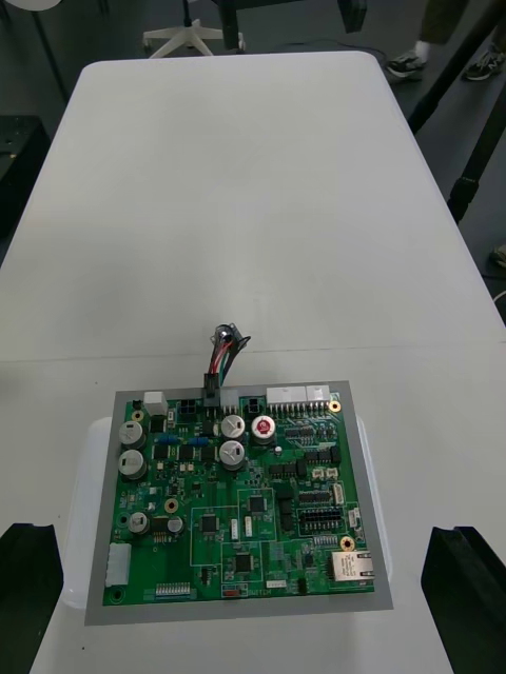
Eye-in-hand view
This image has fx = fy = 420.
the board at (295, 509) width estimate: 17.2 centimetres
